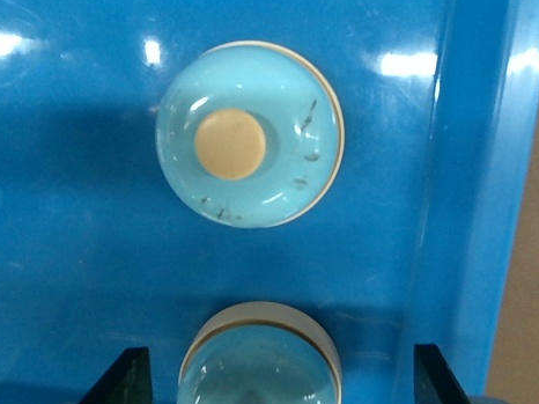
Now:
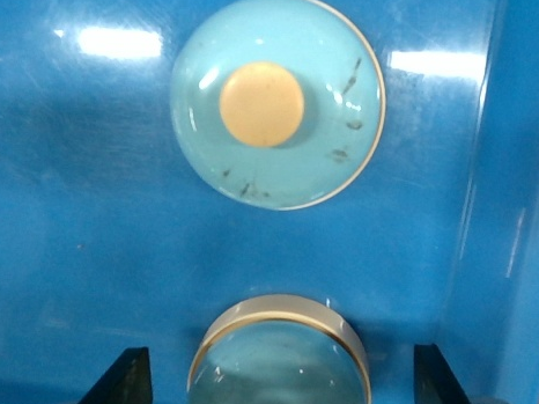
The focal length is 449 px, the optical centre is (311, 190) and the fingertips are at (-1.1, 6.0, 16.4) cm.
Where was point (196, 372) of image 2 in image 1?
[185, 371]
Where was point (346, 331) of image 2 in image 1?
[315, 330]
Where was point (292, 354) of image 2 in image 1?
[267, 354]
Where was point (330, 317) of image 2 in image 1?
[300, 319]
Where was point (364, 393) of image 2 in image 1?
[334, 385]
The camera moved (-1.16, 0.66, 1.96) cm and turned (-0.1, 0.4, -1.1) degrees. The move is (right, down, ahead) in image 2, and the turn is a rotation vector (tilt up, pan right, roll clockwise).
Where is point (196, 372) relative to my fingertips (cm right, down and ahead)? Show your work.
Match in image 1: (185, 371)
Lens distortion: small
Without the rotation = (185, 371) rotated by (0.1, -0.4, 1.1) degrees = (178, 368)
Parallax in x = 178 - 196 = -18 px
Pixels from centre = 178 - 311 = -133 px
Depth = (focal length · move right - pixels from centre · move ahead) / parallax = (449 · (-1.16) - (-133) · 1.96) / (-18) = (-520.84 - (-260.68)) / (-18) = -260.16 / (-18) = 14.5 cm
Right of the camera = (x - centre x) · depth / focal length = (196 - 311) · 14.5 / 449 = -3.7 cm
Down from the camera = (y - centre y) · depth / focal length = (372 - 190) · 14.5 / 449 = 5.9 cm
From the fingertips = (right, down, depth) - fingertips = (-3.7, 5.9, 14.5) - (-1.1, 6.0, 16.4) = (-2.6, -0.1, -1.9) cm
If I closed now, would that point be between the fingertips? maybe
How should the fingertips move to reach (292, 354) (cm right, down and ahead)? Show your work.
Match in image 1: (267, 354)
Lens distortion: small
Without the rotation = (267, 354) rotated by (0.1, -0.4, 1.1) degrees = (261, 352)
Parallax in x = 261 - 292 = -31 px
Pixels from centre = 261 - 311 = -50 px
Depth = (focal length · move right - pixels from centre · move ahead) / parallax = (449 · (-1.16) - (-50) · 1.96) / (-31) = (-520.84 - (-98)) / (-31) = -422.84 / (-31) = 13.6 cm
Right of the camera = (x - centre x) · depth / focal length = (292 - 311) · 13.6 / 449 = -0.6 cm
Down from the camera = (y - centre y) · depth / focal length = (354 - 190) · 13.6 / 449 = 5.0 cm
From the fingertips = (right, down, depth) - fingertips = (-0.6, 5.0, 13.6) - (-1.1, 6.0, 16.4) = (0.5, -1.0, -2.8) cm
If I closed now, would that point be between the fingertips? maybe
